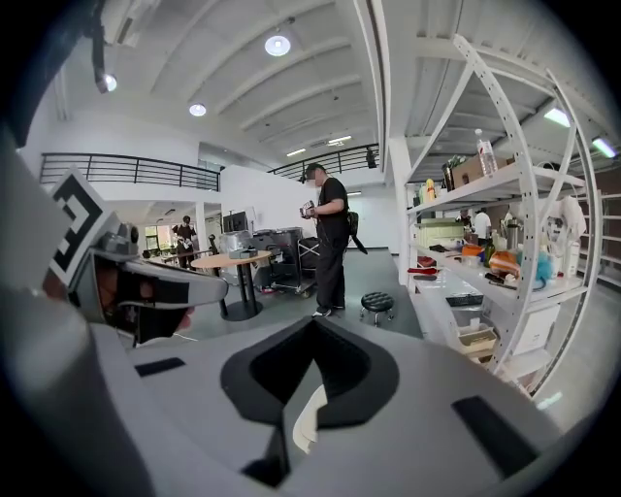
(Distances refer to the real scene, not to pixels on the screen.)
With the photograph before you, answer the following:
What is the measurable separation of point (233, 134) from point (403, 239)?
7.16 meters

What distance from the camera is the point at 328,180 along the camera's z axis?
1.39m

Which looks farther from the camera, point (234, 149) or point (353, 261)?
point (234, 149)

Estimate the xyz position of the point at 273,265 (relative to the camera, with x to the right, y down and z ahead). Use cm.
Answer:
(-55.0, 32.1, 211.5)

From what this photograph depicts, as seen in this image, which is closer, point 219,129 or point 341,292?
point 341,292

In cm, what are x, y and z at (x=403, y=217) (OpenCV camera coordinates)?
(132.4, -36.9, 187.2)

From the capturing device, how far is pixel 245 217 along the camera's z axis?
3.94 metres

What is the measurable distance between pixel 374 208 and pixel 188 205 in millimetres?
7052

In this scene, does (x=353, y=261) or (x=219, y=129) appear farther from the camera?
(x=219, y=129)

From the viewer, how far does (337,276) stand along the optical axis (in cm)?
146.8

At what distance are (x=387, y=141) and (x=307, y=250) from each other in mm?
2408

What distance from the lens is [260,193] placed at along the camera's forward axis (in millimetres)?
3991

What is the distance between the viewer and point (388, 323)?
48.98 inches

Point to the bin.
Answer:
[305, 423]

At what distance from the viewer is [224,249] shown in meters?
2.66

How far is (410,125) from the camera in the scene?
1662 mm

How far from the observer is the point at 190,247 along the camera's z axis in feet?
9.24

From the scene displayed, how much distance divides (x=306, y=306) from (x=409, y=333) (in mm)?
1212
